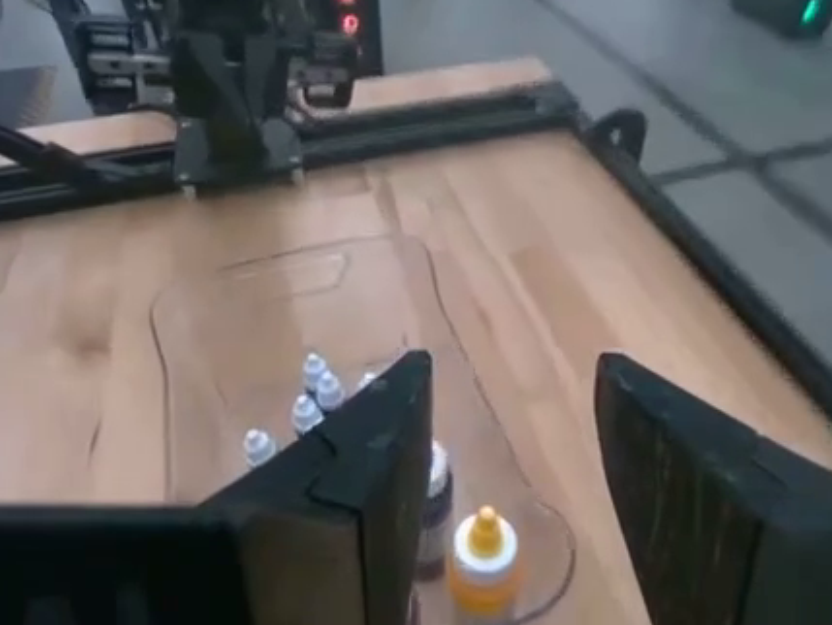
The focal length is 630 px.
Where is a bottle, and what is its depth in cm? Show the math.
Pixel: (481, 563)
Edges: (447, 572), (518, 572)
Size in the image = 518 − 447 = 71 px
Actual size ≈ 3.2 cm
Distance from the camera = focal length × actual size / size in the image = 630 × 3.2 / 71 = 28.4 cm
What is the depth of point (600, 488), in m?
0.400
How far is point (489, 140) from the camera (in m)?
0.714
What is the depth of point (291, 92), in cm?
46.7
